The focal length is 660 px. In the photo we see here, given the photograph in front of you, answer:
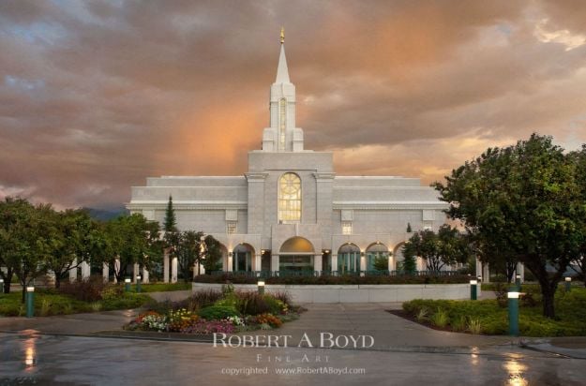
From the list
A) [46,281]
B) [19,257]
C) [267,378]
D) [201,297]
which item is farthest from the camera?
[46,281]

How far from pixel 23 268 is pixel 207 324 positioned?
573 inches

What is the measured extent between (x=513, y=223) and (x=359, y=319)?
22.6 ft

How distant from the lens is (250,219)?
249 ft

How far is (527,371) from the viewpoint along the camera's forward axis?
1307cm

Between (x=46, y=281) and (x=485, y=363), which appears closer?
(x=485, y=363)

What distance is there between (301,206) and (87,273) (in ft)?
81.0

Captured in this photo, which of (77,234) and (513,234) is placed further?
(77,234)

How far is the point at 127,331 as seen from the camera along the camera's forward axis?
64.9 ft

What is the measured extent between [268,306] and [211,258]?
38.8m

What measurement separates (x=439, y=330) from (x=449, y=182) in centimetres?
676

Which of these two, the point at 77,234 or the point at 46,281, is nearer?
the point at 77,234

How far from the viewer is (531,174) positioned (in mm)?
21734

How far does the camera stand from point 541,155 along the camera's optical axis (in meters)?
22.1

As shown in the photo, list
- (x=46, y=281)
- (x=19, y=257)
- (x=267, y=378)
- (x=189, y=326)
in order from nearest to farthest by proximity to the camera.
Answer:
(x=267, y=378), (x=189, y=326), (x=19, y=257), (x=46, y=281)

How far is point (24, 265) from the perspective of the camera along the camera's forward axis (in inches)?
1191

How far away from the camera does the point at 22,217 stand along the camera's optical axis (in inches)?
1281

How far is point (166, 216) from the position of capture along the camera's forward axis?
79.7 metres

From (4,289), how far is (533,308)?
28778 millimetres

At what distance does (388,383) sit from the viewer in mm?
11656

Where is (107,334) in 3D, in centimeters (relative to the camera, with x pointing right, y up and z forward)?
(-546, -415, 1952)

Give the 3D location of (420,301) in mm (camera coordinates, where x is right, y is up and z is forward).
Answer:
(5141, -4366, 26734)

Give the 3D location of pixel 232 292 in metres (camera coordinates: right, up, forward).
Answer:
(-2.24, -3.68, 24.41)
